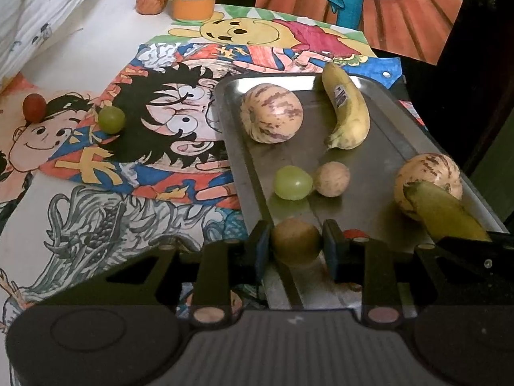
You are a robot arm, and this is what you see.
- If every pixel's x is replaced by image width minus x, does the small brown round fruit at 296,240 then sit to the left or right of the reddish fruit at 151,0?
A: left B: right
- A
- Suppose someone insists the small brown round fruit at 296,240 is not farther from the camera than the green grape at 292,182. Are they wrong or right?
A: wrong B: right
- B
- A shout from the camera bounces off each object. Which of the small brown round fruit at 296,240 or the reddish fruit at 151,0 sends its echo back slower?
A: the reddish fruit B: the small brown round fruit
- A
- Suppose the yellow banana were placed in the reddish fruit at 151,0's spot. Would it appear larger in the camera image than it does now?
A: no B: yes
- A
- If a hook dragged the yellow banana horizontally until it lined up with the picture's centre, would it move left or right?
A: right B: left
- B
- If the yellow banana and the reddish fruit at 151,0 were packed into a tray keeping their left-to-right order from the photo, which end would the reddish fruit at 151,0 go in, right or left?
A: right B: left
- B
